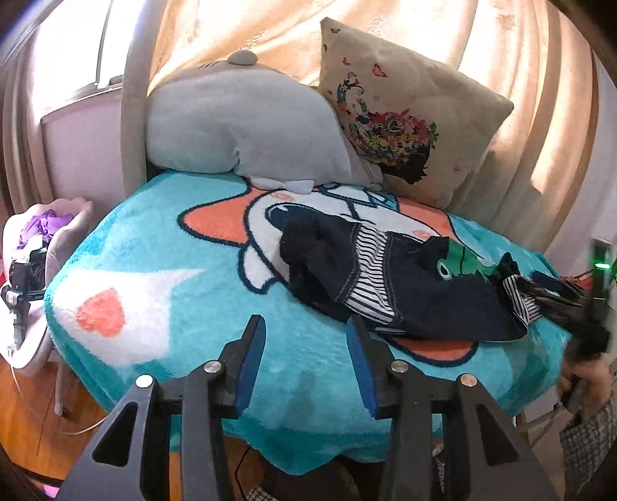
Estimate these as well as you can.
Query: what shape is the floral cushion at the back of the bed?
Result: roughly square
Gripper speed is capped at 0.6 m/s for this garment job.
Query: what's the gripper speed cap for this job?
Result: The gripper speed is capped at 0.6 m/s.
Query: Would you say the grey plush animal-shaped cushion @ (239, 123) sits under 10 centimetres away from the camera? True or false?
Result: false
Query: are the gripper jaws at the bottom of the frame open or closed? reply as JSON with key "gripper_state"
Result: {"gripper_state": "open"}
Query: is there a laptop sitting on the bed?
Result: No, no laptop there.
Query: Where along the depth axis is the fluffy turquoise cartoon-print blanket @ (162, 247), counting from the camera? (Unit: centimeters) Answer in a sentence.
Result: The range from the camera to the fluffy turquoise cartoon-print blanket @ (162, 247) is 21.9 centimetres.
